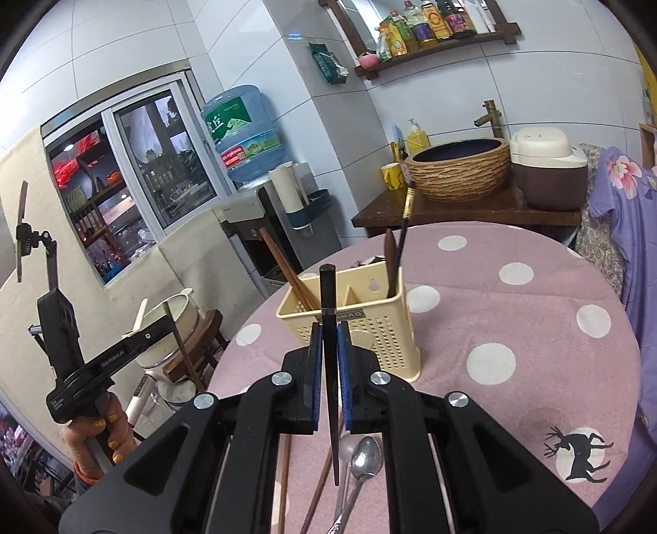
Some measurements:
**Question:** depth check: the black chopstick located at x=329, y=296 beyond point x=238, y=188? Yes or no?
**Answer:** no

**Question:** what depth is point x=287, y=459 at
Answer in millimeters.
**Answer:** 256

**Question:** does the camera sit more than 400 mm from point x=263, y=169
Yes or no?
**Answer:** yes

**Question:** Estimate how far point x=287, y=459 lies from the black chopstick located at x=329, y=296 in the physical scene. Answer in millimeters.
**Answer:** 286

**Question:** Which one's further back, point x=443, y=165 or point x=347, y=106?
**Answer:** point x=347, y=106

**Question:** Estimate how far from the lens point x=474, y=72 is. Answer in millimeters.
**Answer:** 650

